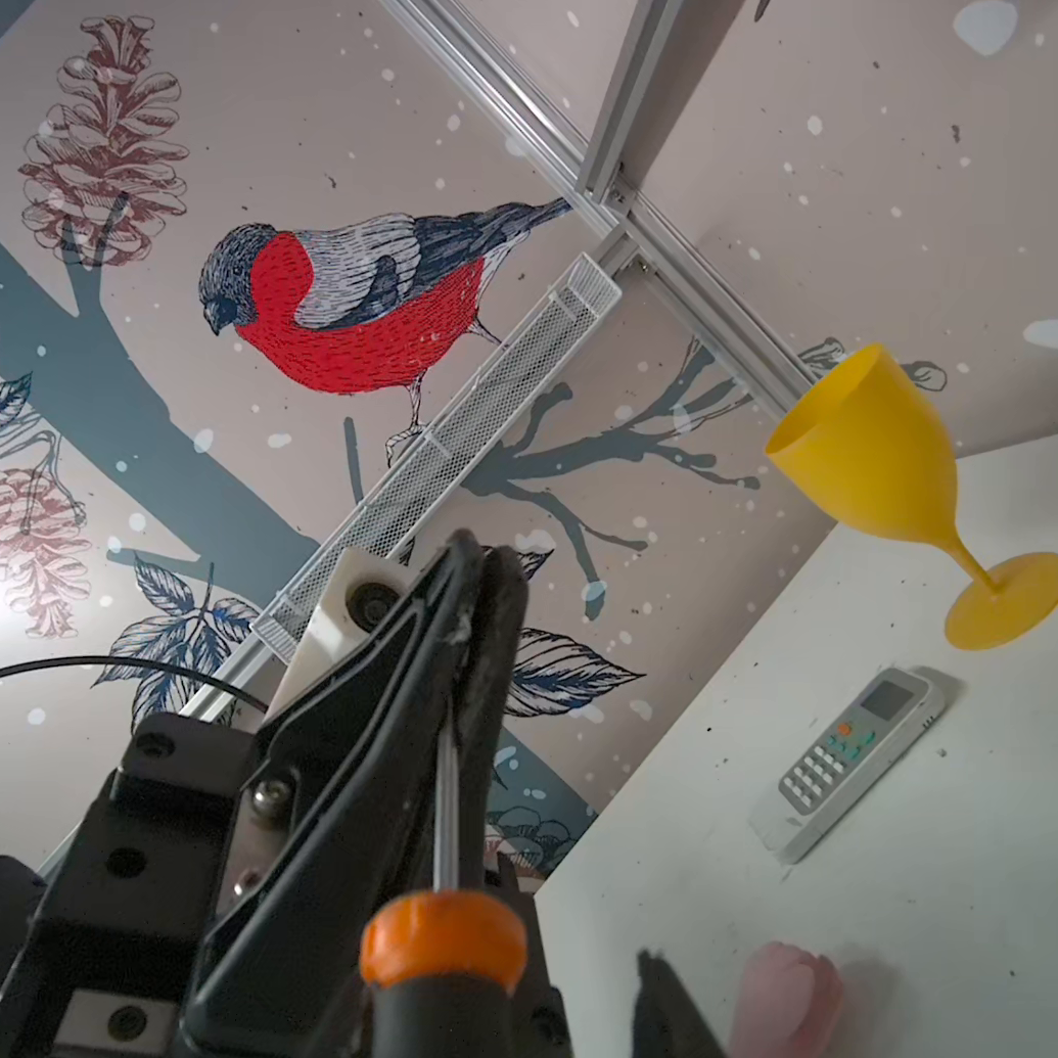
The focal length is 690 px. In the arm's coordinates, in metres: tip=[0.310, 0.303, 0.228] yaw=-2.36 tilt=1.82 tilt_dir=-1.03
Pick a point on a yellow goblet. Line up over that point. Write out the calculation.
Yellow goblet: at (860, 444)
Spot straight below the gripper: (505, 991)
Offset right in the picture ≈ 0.204 m
Offset up in the picture ≈ 0.294 m
Picture right, in the arm's axes = (cos(yaw), sin(yaw)) = (cos(-2.36), sin(-2.36)) = (-0.710, -0.704)
Picture up, in the arm's axes = (-sin(yaw), cos(yaw)) = (0.704, -0.710)
Move = offset right × picture right + offset up × picture up = 0.204 × (-0.710, -0.704) + 0.294 × (0.704, -0.710) = (0.062, -0.352) m
New position = tip + move = (0.310, 0.303) + (0.062, -0.352) = (0.372, -0.049) m
Length of the move = √(0.062² + (-0.352)²) = 0.357 m
Lined up to begin with (within 0.02 m)? 0.357 ≥ 0.02, so no
